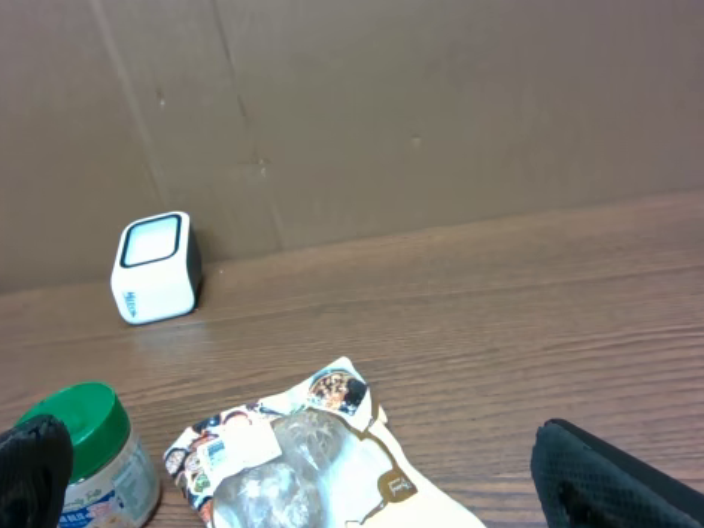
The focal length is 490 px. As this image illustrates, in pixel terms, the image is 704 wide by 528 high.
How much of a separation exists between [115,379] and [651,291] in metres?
0.484

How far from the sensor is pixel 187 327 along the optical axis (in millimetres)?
514

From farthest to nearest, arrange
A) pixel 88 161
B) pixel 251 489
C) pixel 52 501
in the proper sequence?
pixel 88 161 > pixel 251 489 > pixel 52 501

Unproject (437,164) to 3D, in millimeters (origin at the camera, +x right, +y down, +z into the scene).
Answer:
(99, -116, 580)

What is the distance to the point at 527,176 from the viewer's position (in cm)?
57.9

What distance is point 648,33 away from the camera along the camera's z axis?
0.504 metres

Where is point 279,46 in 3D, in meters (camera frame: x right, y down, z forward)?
(-0.081, -0.242, 0.531)

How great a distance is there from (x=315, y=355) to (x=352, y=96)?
30.0 centimetres

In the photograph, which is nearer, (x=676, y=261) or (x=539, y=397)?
(x=539, y=397)

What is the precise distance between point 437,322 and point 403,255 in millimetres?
144

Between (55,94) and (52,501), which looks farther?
(55,94)

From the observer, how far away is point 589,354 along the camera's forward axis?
0.372 meters

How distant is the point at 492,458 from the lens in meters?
0.304

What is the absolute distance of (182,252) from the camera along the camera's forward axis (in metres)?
0.535

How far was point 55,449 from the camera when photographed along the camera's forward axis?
8.5 centimetres

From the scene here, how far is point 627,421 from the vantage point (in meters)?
0.312

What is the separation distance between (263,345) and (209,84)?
0.317 metres

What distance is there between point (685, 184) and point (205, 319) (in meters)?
0.553

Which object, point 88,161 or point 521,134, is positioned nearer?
point 521,134

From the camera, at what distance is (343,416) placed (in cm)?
32.5

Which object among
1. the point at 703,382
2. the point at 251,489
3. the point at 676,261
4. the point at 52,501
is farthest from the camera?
the point at 676,261

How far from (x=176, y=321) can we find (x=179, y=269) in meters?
0.060

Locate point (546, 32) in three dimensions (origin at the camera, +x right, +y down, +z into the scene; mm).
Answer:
(196, -235, 509)
